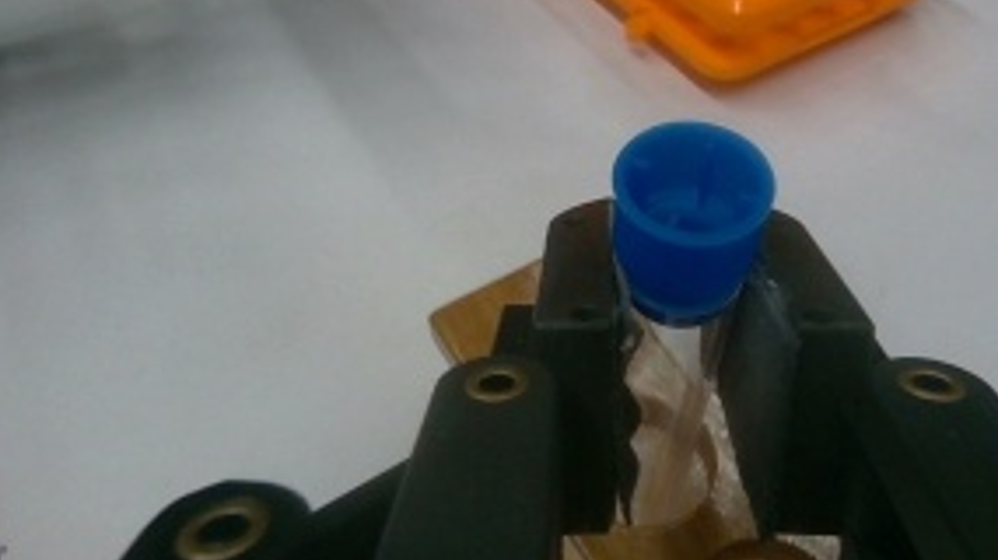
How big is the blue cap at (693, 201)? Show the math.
True size ≈ 2.2 cm
Opposite edges: (693, 124), (693, 323)
Size in the image = 323 - 124 = 199 px
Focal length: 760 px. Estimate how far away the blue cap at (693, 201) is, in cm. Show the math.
Depth = focal length × true size / size in the image = 760 × 2.2 / 199 = 8.4 cm
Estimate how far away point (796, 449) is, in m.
0.078
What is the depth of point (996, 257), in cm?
25.6
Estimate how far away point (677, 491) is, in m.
0.092
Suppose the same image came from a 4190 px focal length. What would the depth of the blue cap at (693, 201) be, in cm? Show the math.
Depth = focal length × true size / size in the image = 4190 × 2.2 / 199 = 46.3 cm
